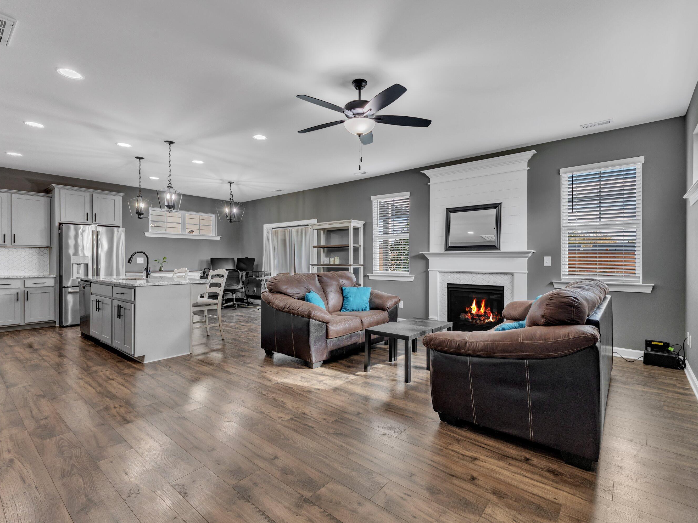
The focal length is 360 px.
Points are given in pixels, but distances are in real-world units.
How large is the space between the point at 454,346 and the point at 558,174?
355cm

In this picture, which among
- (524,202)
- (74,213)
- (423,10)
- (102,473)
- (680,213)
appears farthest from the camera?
(74,213)

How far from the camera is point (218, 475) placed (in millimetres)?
1843

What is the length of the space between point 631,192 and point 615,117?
2.93ft

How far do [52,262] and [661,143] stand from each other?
9.02 meters

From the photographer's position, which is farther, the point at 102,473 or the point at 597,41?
the point at 597,41

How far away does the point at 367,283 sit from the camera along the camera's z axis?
22.5ft

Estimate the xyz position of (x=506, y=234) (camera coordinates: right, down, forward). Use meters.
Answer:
(2.23, -0.38, 5.04)

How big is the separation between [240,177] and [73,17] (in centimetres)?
453

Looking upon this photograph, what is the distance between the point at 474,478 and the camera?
5.98ft

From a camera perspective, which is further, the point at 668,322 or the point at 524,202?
the point at 524,202

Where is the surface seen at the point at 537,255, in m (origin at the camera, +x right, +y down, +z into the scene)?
(2.53, -0.08, 4.79)

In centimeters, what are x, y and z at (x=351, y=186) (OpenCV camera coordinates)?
(5, -150, 714)

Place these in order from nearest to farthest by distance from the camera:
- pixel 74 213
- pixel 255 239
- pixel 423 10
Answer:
1. pixel 423 10
2. pixel 74 213
3. pixel 255 239

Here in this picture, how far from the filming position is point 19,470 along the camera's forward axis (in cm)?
189

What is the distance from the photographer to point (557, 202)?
15.2ft

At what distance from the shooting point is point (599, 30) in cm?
244

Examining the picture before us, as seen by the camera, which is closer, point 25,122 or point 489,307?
point 25,122

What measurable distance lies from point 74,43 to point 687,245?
5731mm

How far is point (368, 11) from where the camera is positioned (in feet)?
7.39

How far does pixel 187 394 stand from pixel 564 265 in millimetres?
4565

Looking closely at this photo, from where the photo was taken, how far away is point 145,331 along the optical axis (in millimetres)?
3877

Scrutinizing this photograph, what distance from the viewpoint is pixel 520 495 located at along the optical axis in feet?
5.52
